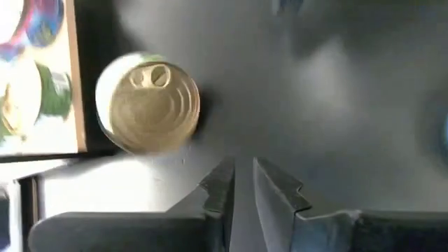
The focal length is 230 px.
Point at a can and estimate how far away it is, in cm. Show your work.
Pixel: (147, 95)
Edge pixels: (145, 53), (150, 152)
Size in pixels = √((150 − 145)² + (152 − 53)²) = 99 px
Physical size ≈ 8.0 cm
Depth = focal length × physical size ÷ size in pixels = 230 × 8.0 ÷ 99 = 18.6 cm
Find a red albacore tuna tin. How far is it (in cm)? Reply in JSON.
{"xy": [31, 22], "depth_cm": 24.8}
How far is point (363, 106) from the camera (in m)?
0.17
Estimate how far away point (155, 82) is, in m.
0.18
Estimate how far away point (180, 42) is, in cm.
24.6
